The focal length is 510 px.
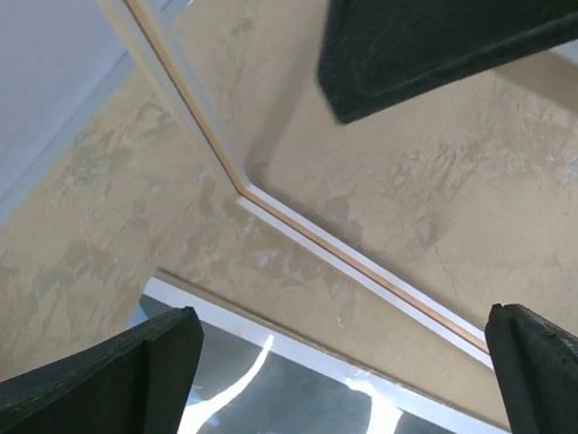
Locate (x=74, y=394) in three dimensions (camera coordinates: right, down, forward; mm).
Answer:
(-37, 31, 95)

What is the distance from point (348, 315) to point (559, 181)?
215 mm

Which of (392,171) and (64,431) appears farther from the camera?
(392,171)

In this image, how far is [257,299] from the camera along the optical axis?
1.488 feet

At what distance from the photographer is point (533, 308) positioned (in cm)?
38.6

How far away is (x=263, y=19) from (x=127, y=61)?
147 mm

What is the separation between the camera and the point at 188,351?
0.14 m

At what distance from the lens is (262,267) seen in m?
0.46

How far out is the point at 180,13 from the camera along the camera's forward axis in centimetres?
54.7

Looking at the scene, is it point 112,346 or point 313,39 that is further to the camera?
point 313,39

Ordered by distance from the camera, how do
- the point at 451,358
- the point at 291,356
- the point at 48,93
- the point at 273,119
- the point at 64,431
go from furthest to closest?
the point at 48,93 → the point at 273,119 → the point at 291,356 → the point at 451,358 → the point at 64,431

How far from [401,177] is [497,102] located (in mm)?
111

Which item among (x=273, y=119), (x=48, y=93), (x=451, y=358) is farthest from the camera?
(x=48, y=93)

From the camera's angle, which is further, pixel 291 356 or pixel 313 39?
pixel 313 39

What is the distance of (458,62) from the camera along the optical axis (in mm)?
85

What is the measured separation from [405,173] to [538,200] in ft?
0.39

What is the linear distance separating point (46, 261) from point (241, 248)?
0.633 ft

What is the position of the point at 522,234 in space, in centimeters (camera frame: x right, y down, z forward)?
(19.7, 1.5, 40.2)

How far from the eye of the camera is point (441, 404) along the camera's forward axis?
388mm

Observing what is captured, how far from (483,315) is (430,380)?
0.07 meters

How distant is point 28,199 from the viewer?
1.778ft

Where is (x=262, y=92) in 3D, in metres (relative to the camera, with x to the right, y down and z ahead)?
(-0.023, -0.119, 0.500)

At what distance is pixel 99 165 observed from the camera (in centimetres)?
53.0
